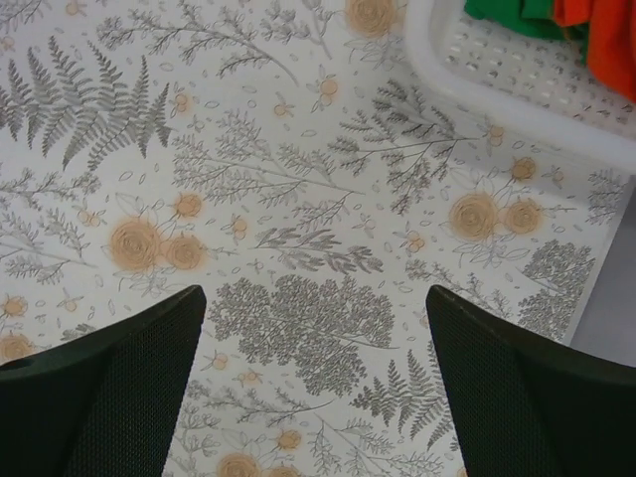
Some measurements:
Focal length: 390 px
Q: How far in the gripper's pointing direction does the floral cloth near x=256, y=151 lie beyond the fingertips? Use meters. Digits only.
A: 0.175
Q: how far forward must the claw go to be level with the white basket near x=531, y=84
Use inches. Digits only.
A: 8.2
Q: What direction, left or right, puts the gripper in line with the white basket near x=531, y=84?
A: right
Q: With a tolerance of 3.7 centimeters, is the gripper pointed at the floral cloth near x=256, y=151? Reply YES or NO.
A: NO
